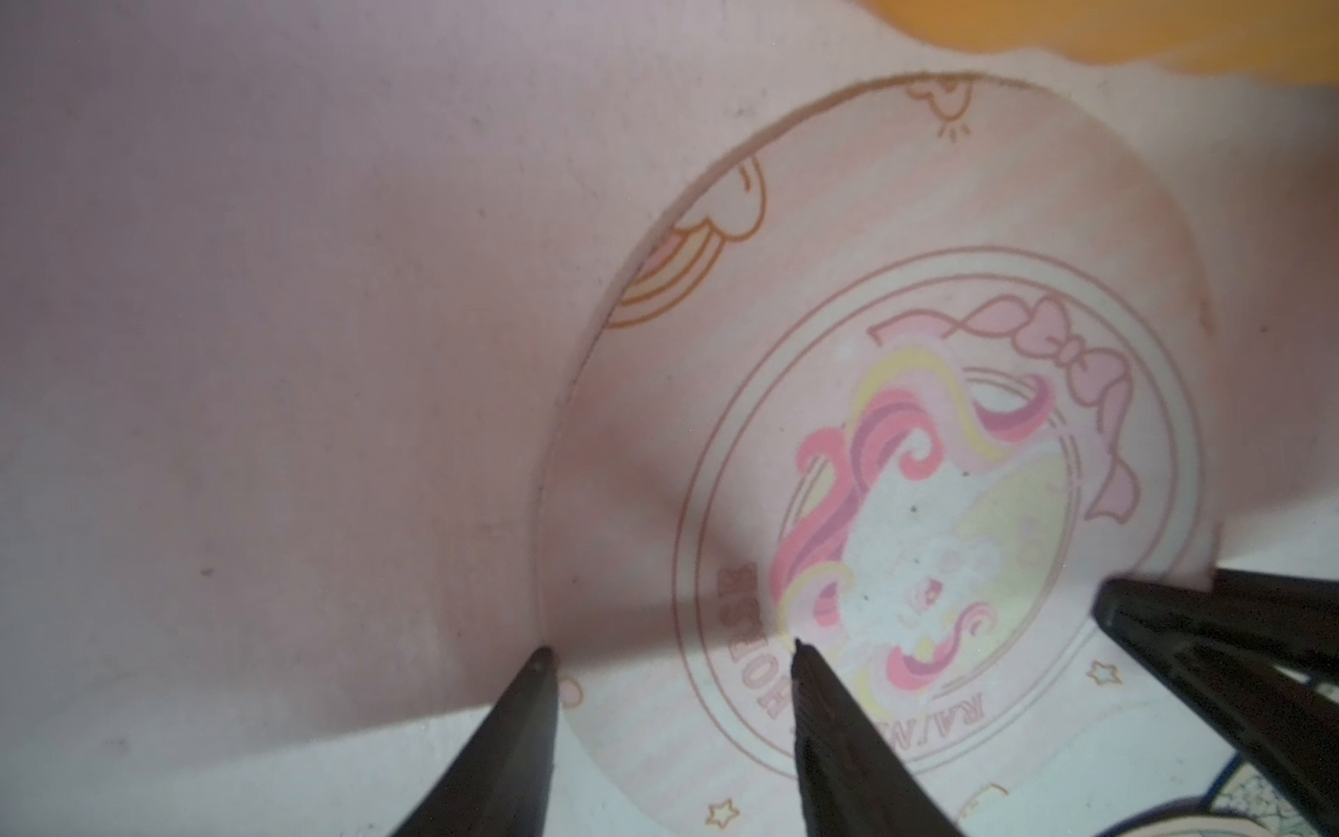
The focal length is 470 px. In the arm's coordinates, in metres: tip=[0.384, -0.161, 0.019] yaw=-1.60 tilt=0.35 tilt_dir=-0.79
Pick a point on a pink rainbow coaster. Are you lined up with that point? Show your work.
Pink rainbow coaster: at (890, 420)
Going straight down, the gripper lands at: (663, 661)
Error right in the picture: about 0.048 m
Error up in the picture: about 0.047 m
Picture right, in the arm's axes = (cos(yaw), sin(yaw)) = (cos(-1.60), sin(-1.60)) = (-0.029, -1.000)
Picture up, in the arm's axes = (-sin(yaw), cos(yaw)) = (1.000, -0.029)
Move = error right * picture right + error up * picture up = 0.048 * (-0.029, -1.000) + 0.047 * (1.000, -0.029) = (0.046, -0.049) m
New position = tip + move = (0.384, -0.161) + (0.046, -0.049) = (0.430, -0.210) m
Distance to move = sqrt(0.046^2 + (-0.049)^2) = 0.067 m
Lined up (within 0.02 m)? 0.067 >= 0.02, so no
